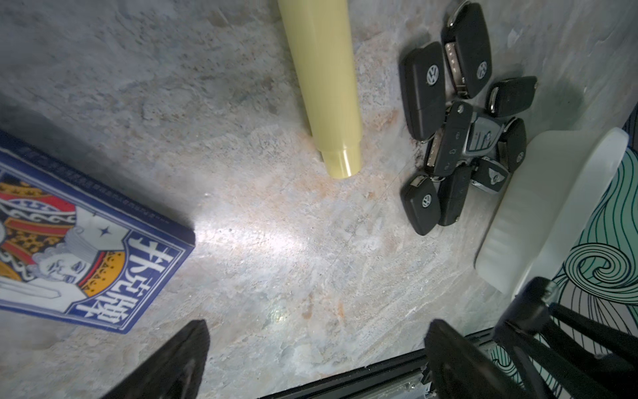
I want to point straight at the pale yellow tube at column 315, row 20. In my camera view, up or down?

Seen from the hand camera, aiming at the pale yellow tube calls for a shift up.

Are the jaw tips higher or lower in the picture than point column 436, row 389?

In the picture, the jaw tips appear higher than point column 436, row 389.

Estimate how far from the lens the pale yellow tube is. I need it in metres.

The pale yellow tube has a depth from the camera of 0.102m.

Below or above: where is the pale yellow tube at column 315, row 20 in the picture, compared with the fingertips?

In the picture, the pale yellow tube at column 315, row 20 is above the fingertips.

